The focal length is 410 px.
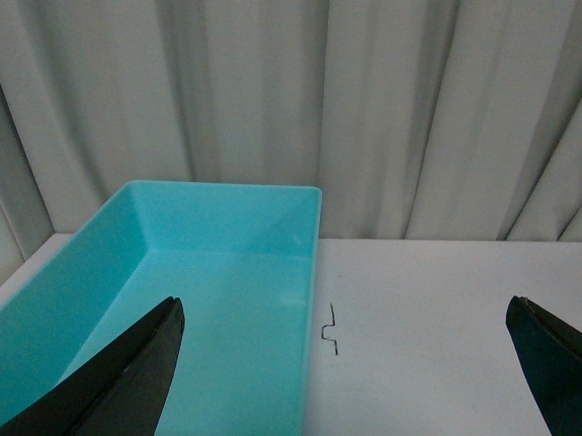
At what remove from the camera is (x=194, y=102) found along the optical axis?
1.588 ft

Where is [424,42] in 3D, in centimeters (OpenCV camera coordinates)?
(14.2, -18.6, 42.1)

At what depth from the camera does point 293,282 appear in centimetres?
49.6

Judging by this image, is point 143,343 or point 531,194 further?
point 531,194

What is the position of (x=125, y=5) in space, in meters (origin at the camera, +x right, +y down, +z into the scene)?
(-0.168, -0.216, 0.410)

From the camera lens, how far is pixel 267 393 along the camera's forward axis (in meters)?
0.37

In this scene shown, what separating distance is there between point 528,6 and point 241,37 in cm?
28.8

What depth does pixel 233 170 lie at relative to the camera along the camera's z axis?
20.51 inches

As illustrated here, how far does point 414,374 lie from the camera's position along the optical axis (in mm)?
386

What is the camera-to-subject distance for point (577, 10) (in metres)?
0.40

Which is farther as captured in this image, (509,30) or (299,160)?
(299,160)

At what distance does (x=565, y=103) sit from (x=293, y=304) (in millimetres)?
394

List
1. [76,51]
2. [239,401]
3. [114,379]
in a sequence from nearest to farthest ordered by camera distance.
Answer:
[114,379] → [239,401] → [76,51]

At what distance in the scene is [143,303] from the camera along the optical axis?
0.47 meters

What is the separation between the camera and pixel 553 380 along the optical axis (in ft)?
0.27

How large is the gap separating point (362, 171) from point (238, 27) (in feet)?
0.73

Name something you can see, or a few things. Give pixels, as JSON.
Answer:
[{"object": "tiny bent wire", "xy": [335, 347]}, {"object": "smooth teal plastic tub", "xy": [223, 229]}]

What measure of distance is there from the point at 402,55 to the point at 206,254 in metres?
0.34
